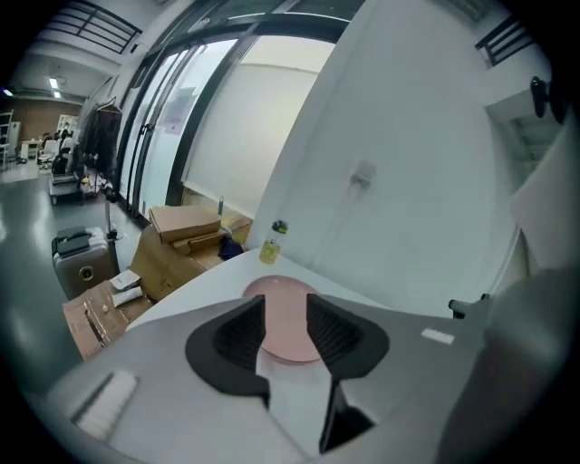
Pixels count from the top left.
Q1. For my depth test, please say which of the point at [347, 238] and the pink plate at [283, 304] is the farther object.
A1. point at [347, 238]

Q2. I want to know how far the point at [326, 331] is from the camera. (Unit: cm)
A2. 8.4

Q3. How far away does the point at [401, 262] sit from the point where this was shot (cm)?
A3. 57.6

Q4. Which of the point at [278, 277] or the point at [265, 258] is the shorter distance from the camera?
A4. point at [278, 277]

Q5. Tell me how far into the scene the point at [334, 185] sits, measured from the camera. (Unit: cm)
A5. 56.0

